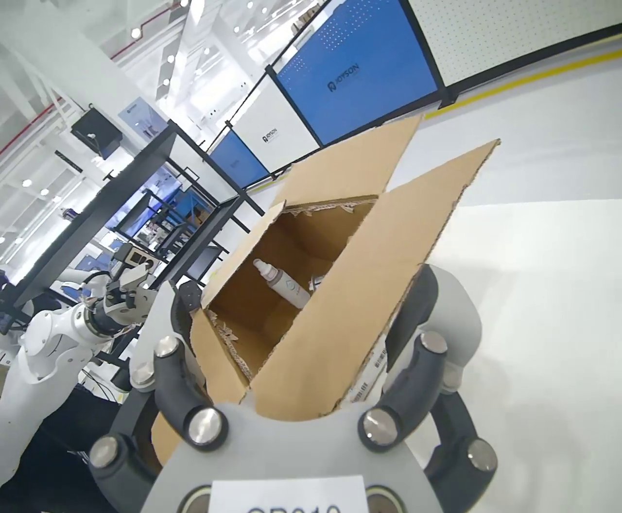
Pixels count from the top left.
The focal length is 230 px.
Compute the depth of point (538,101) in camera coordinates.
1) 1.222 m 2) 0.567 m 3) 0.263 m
1
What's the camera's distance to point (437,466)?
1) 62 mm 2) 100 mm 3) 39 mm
1
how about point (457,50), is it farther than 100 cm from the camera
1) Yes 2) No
1
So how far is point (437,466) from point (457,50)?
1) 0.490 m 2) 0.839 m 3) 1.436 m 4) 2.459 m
4
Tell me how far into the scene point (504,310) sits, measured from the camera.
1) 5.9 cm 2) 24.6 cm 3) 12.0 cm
2
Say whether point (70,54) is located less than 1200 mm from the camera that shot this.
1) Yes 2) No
2
